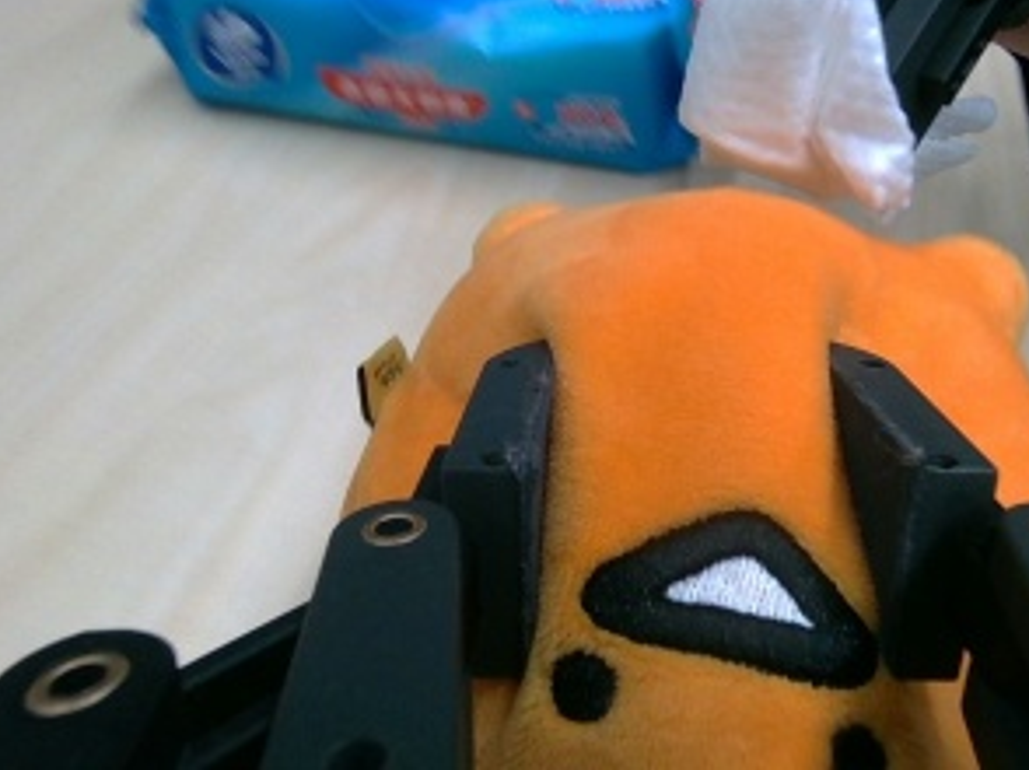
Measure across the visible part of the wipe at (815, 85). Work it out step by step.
True size ~ 3.4 cm
Edge pixels: (684, 85), (890, 85)
Size in the image = 890 - 684 = 206 px
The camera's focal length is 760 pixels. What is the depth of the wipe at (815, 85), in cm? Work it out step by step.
Distance = focal length * true size / size in the image = 760 * 3.4 / 206 = 12.5 cm
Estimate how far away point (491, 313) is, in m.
0.126
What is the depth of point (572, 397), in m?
0.093
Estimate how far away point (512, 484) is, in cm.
7.2
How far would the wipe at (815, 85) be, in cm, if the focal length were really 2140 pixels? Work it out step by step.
Distance = focal length * true size / size in the image = 2140 * 3.4 / 206 = 35.3 cm
